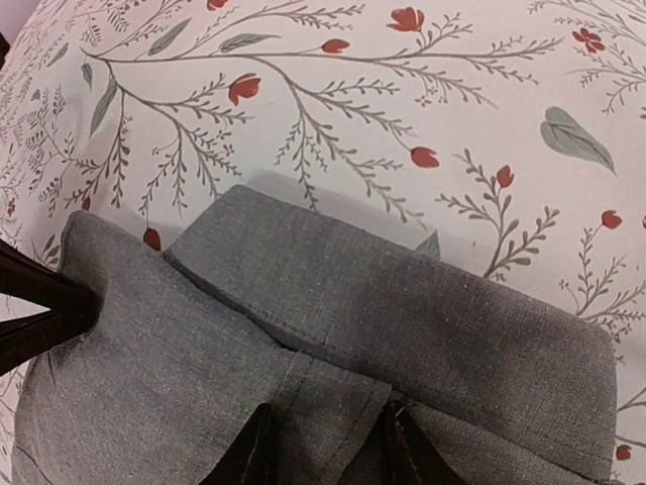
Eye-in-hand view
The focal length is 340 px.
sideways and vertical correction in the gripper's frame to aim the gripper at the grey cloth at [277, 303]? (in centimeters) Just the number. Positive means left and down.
[1.6, -2.7]
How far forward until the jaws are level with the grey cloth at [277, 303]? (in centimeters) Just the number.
2.1
